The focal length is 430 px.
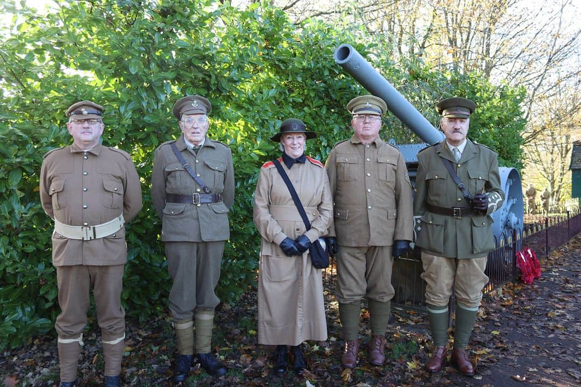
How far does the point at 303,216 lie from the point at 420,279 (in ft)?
7.57

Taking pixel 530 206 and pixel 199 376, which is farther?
pixel 530 206

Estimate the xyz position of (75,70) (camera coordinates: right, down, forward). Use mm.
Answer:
(-1843, -1054, 3689)

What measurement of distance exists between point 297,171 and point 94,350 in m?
2.48

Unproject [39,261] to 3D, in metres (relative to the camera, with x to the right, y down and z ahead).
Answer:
(-2.10, 0.57, 3.60)

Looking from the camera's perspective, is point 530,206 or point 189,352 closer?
point 189,352

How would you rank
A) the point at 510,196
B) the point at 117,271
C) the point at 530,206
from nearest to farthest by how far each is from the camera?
the point at 117,271, the point at 510,196, the point at 530,206

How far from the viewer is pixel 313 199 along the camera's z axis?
3.40m

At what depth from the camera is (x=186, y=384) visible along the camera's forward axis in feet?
10.8

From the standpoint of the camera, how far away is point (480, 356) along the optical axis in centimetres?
386

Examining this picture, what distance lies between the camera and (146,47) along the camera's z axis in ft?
12.1

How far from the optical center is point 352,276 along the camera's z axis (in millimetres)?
3551

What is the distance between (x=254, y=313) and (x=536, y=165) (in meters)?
28.9

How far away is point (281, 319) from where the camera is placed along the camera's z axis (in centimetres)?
338

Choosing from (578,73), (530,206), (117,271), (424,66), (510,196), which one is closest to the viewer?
(117,271)

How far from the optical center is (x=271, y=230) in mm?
3264

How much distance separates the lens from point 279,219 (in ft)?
11.0

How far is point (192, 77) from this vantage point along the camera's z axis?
12.8ft

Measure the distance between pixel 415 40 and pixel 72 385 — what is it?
9.86 meters

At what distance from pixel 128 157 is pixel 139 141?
0.71 metres

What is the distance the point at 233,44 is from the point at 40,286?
113 inches

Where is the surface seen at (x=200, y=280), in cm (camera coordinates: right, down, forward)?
(-70, 68, 334)

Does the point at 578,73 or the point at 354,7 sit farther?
the point at 578,73
